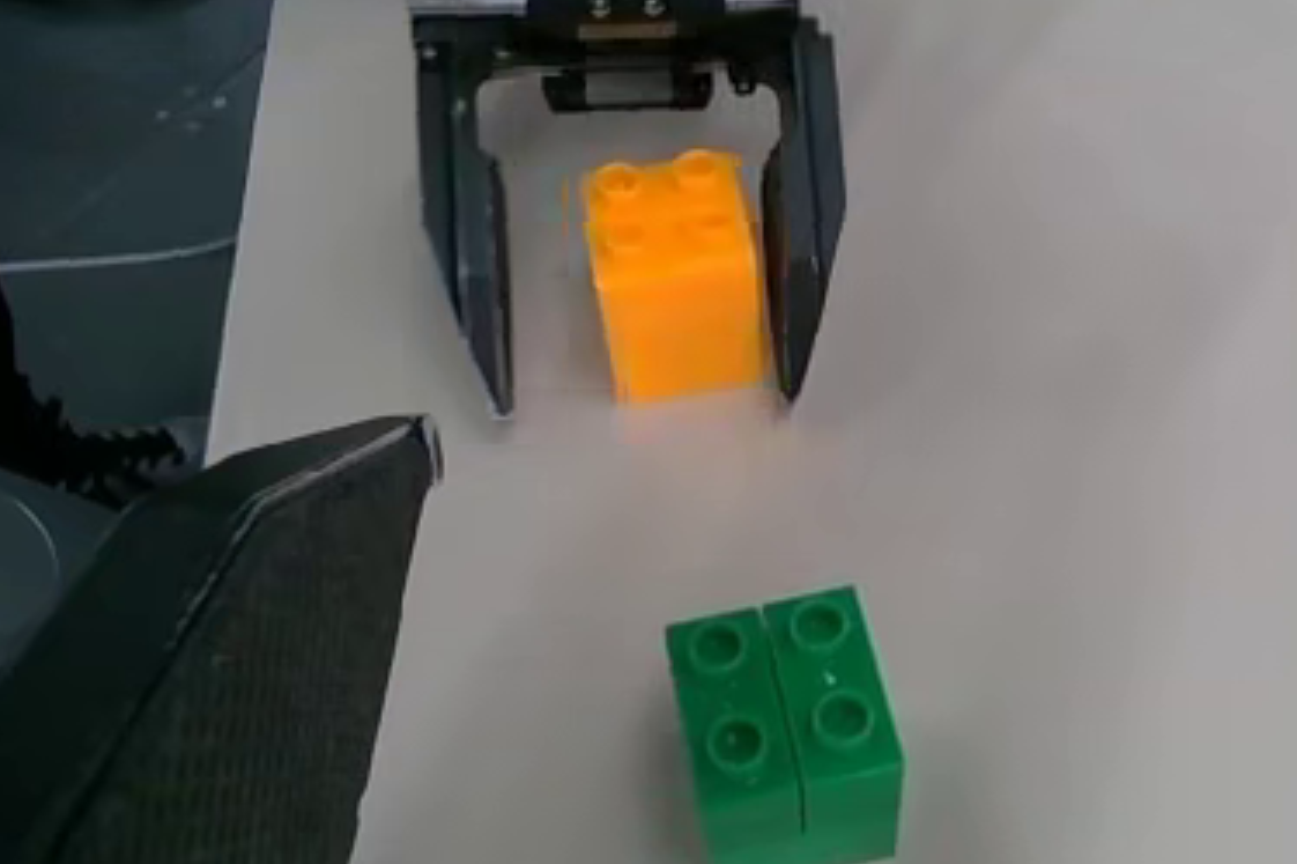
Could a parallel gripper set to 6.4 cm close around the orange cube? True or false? True.
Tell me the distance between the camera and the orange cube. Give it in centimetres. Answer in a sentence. The distance between the camera and the orange cube comes out to 26.0 cm.
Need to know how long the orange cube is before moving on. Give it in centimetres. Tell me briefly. The length of the orange cube is about 4.5 cm.
